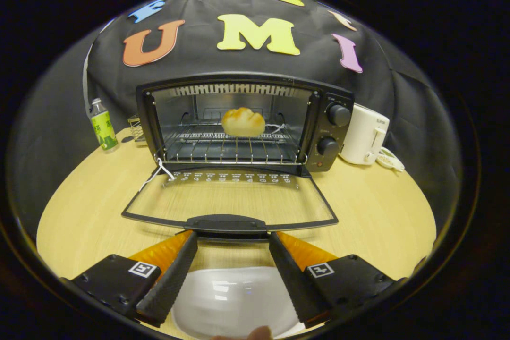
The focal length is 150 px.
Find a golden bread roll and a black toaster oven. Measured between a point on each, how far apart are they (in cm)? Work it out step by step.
Golden bread roll: at (243, 122), depth ~ 22.1 cm
Black toaster oven: at (331, 123), depth ~ 18.3 cm
Gap across the image ~ 13.1 cm
Depth gap = 22.1 - 18.3 = 3.8 cm
Distance = sqrt(gap across the image**2 + depth gap**2) = sqrt(13.1**2 + 3.8**2) = 13.6 cm
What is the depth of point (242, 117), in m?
0.218
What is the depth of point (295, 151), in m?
0.245
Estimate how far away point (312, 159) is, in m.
0.234
